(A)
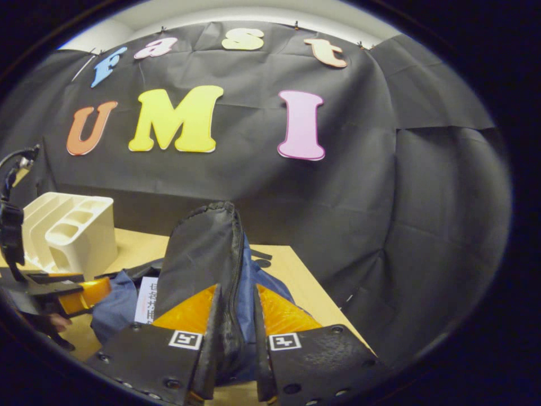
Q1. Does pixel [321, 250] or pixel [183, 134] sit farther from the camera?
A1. I'd go with pixel [321, 250].

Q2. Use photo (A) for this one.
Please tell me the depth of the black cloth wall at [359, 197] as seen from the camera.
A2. I'd estimate 25.4 inches.

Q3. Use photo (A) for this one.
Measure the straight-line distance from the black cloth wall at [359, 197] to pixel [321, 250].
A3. Roughly 10.6 inches in a straight line.

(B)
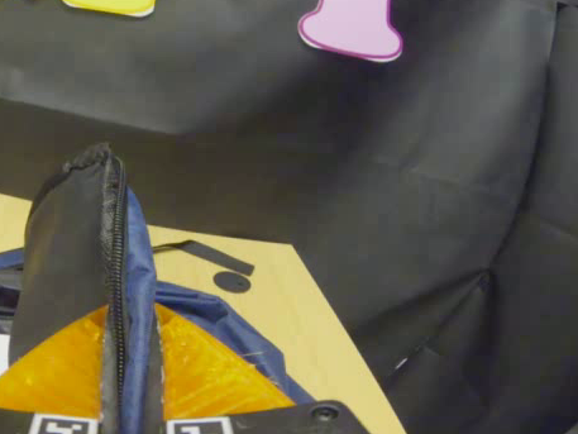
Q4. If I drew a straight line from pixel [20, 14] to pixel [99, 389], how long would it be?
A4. ~25.0 inches

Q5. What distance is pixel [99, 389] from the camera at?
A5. It's about 3.4 inches away.

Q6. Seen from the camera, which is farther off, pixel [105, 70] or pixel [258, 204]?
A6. pixel [258, 204]

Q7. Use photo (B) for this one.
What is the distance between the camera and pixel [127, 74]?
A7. About 20.6 inches from the camera.

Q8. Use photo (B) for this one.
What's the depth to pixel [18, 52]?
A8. Pixel [18, 52] sits about 18.6 inches away.

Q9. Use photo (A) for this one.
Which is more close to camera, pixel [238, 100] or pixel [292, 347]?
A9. Going with pixel [292, 347].

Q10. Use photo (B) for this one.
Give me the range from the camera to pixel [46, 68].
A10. Depth: 19.4 inches.

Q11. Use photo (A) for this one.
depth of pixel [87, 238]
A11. About 9.3 inches from the camera.

